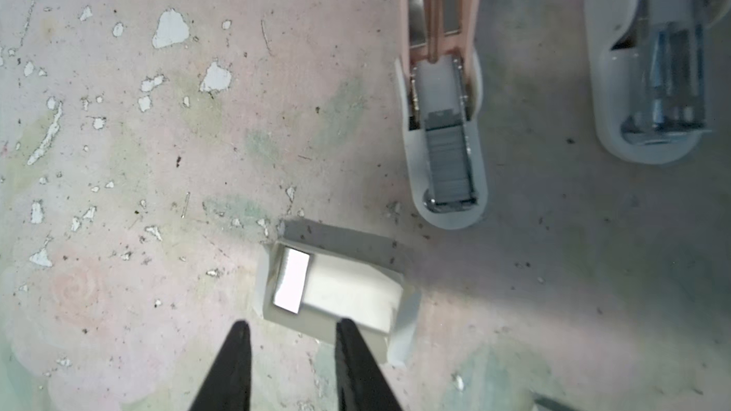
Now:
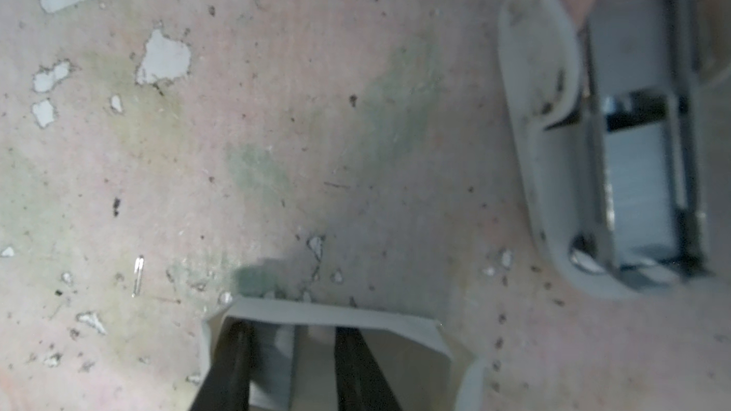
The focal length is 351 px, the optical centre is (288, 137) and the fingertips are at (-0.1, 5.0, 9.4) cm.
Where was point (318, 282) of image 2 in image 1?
[290, 215]
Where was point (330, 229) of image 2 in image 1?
[299, 183]
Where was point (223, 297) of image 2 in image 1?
[234, 221]
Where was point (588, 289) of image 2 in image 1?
[433, 221]
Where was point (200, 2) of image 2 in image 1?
[239, 49]
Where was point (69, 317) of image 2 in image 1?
[140, 228]
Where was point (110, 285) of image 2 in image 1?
[168, 209]
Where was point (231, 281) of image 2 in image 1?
[240, 211]
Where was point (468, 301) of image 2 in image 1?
[375, 233]
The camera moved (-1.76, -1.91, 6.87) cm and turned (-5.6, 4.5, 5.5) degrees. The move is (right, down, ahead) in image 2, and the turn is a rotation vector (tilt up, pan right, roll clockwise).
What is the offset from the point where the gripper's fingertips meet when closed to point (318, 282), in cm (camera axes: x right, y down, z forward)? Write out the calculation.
In image 1: (290, 215)
Lens distortion: small
Without the rotation = (290, 215) rotated by (5.6, -4.5, -5.5) degrees = (268, 181)
Parallax in y = 181 - 282 = -101 px
Pixels from centre = 181 - 137 = 44 px
Depth = (focal length * move down - pixels from centre * move ahead) / parallax = (351 * (-1.91) - 44 * 6.87) / (-101) = (-670.41 - 302.28) / (-101) = -972.69 / (-101) = 9.6 cm
Right of the camera ~ 0.8 cm
Down from the camera ~ 3.7 cm
From the fingertips = (right, down, depth) - fingertips = (0.8, 3.7, 9.6) - (-0.1, 5.0, 9.4) = (0.9, -1.3, 0.2) cm
Between the fingers? maybe
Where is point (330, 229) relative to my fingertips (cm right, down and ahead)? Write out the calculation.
In image 1: (299, 183)
Lens distortion: small
Without the rotation = (299, 183) rotated by (5.6, -4.5, -5.5) degrees = (274, 149)
Parallax in y = 149 - 229 = -80 px
Pixels from centre = 149 - 137 = 12 px
Depth = (focal length * move down - pixels from centre * move ahead) / parallax = (351 * (-1.91) - 12 * 6.87) / (-80) = (-670.41 - 82.44) / (-80) = -752.85 / (-80) = 9.4 cm
Right of the camera ~ 1.1 cm
Down from the camera ~ 2.3 cm
From the fingertips = (right, down, depth) - fingertips = (1.1, 2.3, 9.4) - (-0.1, 5.0, 9.4) = (1.2, -2.7, 0.0) cm
Between the fingers? no
